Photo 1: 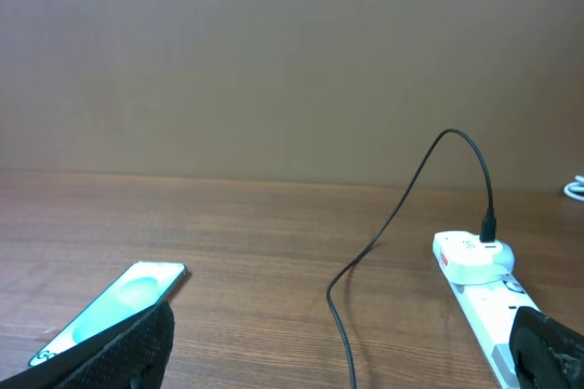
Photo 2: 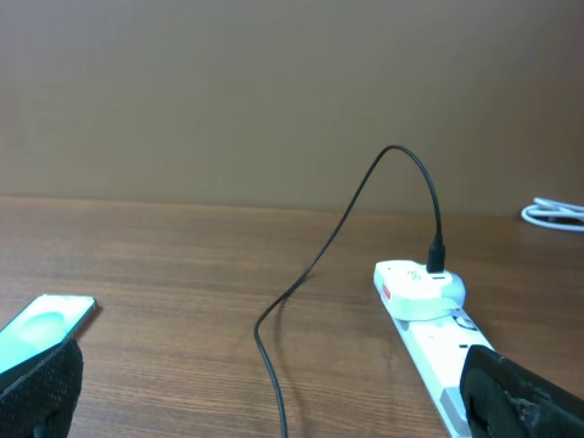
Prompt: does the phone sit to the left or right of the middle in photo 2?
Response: left

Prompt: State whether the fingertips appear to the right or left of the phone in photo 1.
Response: right

